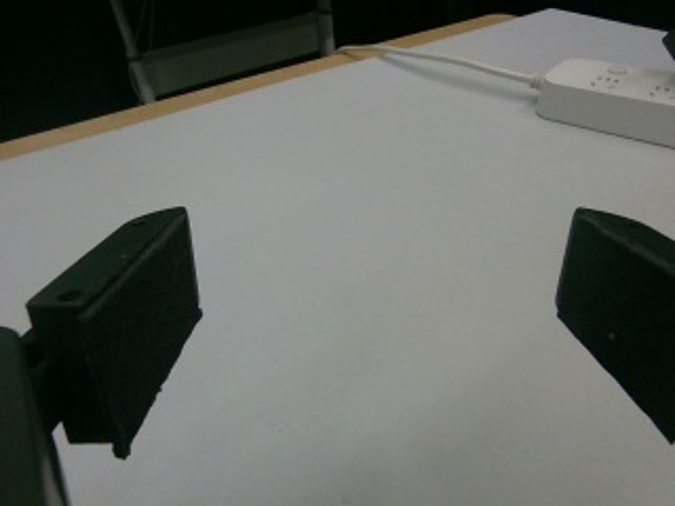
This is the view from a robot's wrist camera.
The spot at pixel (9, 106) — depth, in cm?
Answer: ~159.1 centimeters
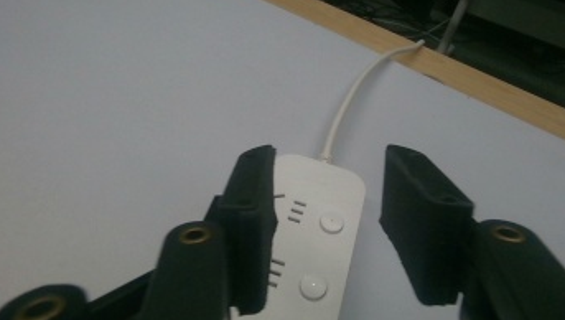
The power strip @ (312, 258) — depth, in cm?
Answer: ~20.2 centimeters
